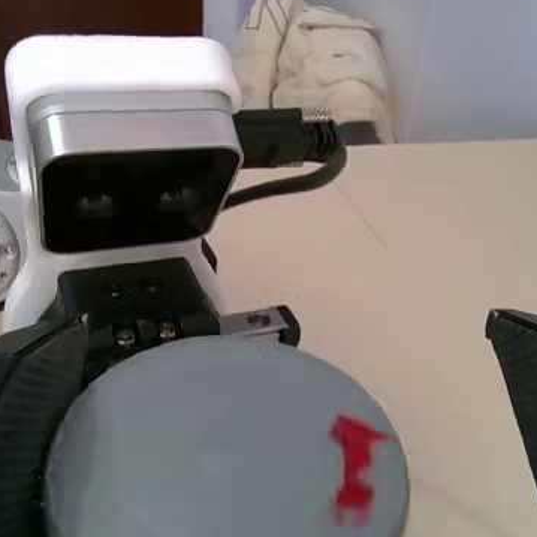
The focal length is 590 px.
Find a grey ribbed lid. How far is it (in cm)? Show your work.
Pixel: (193, 474)
Opposite edges: (46, 493), (407, 490)
Apparent span = √((407 - 46)² + (493 - 490)²) = 361 px
Actual span ≈ 4.4 cm
Depth = focal length × actual span / apparent span = 590 × 4.4 / 361 = 7.2 cm
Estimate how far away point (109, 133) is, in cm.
11.7
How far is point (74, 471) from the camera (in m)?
0.072
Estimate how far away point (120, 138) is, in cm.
11.7
